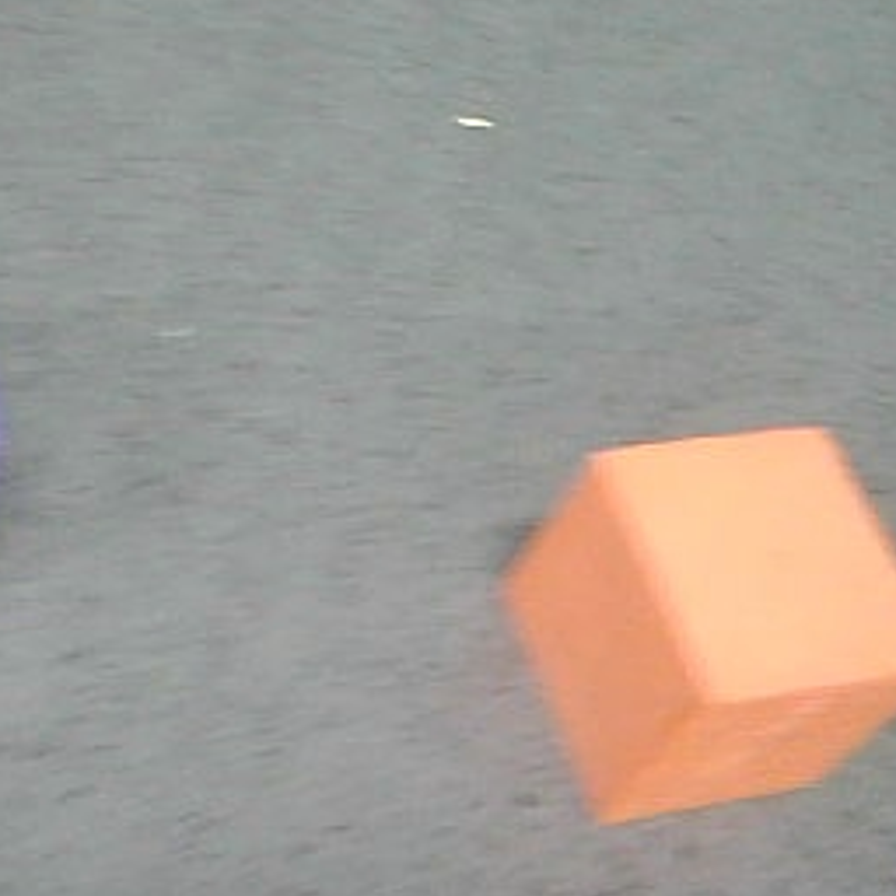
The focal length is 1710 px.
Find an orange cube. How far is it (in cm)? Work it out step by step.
Pixel: (719, 610)
Edge pixels: (543, 683), (890, 541)
Size in the image = √((890 − 543)² + (683 − 541)²) = 375 px
Actual size ≈ 8.3 cm
Distance from the camera = focal length × actual size / size in the image = 1710 × 8.3 / 375 = 37.8 cm
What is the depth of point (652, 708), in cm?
35.7
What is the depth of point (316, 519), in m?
0.414
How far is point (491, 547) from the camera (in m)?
0.423
